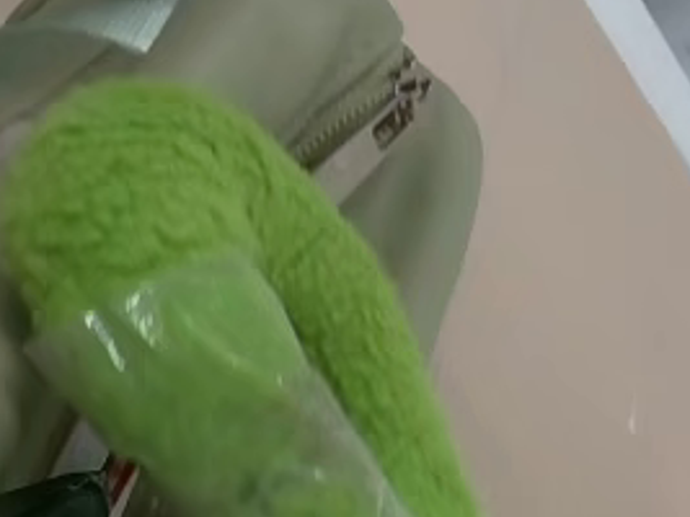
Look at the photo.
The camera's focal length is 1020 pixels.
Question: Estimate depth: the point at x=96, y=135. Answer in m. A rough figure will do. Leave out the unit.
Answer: 0.09

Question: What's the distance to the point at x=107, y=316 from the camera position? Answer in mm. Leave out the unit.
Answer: 85

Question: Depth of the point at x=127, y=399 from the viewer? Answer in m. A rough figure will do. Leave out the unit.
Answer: 0.08

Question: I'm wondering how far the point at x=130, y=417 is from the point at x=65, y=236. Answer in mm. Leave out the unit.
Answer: 16

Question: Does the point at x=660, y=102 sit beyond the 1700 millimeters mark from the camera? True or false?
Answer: False.

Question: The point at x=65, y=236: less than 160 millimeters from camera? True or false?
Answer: True.

